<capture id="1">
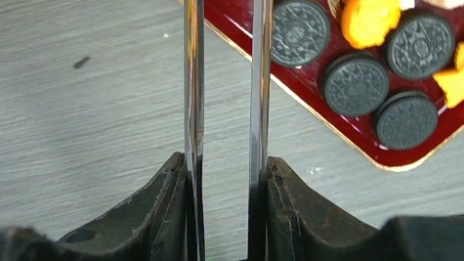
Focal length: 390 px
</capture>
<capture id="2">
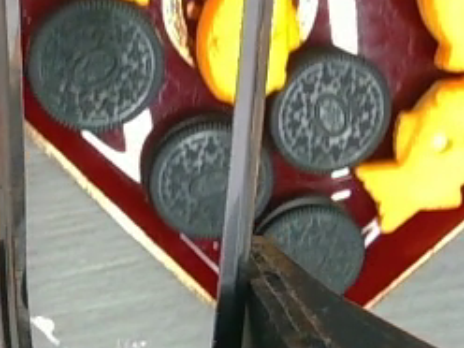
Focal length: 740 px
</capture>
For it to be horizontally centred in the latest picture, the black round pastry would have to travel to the right.
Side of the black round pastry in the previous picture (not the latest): right.
